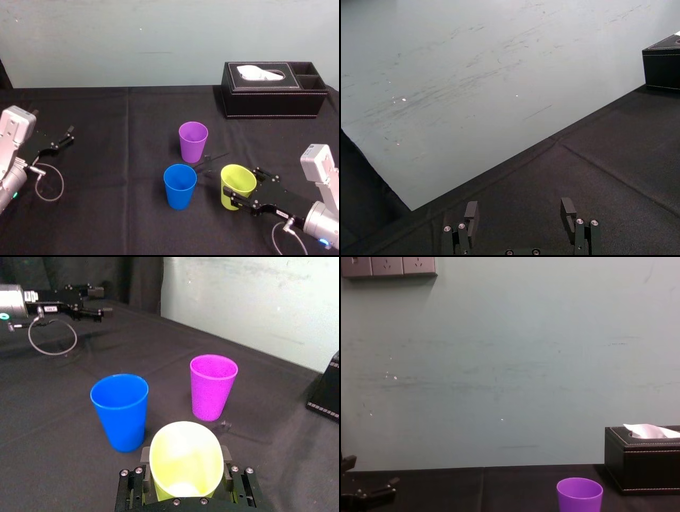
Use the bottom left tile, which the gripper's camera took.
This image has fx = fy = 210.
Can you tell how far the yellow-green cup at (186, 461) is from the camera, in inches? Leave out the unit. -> 7.2
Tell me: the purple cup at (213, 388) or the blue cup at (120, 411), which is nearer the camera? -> blue cup
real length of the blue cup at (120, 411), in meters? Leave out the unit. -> 0.094
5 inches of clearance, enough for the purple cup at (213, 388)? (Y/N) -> Y.
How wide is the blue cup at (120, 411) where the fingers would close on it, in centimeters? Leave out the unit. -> 5.7
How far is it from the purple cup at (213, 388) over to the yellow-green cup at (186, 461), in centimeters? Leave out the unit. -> 11.2
